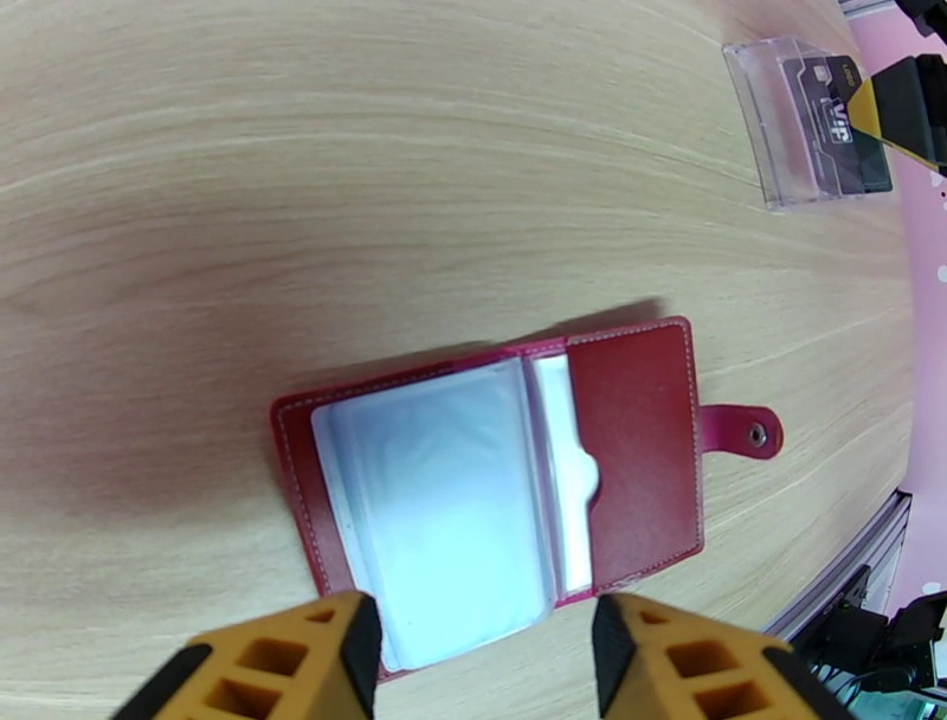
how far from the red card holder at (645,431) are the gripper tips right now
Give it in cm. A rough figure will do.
11cm.
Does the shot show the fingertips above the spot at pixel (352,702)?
Yes.
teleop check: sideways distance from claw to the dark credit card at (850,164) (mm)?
Right: 215mm.
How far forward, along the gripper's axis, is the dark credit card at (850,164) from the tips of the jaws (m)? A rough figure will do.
0.18m.
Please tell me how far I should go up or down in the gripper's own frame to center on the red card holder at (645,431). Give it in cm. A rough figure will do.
Down: 2cm.
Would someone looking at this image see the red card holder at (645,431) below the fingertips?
No.
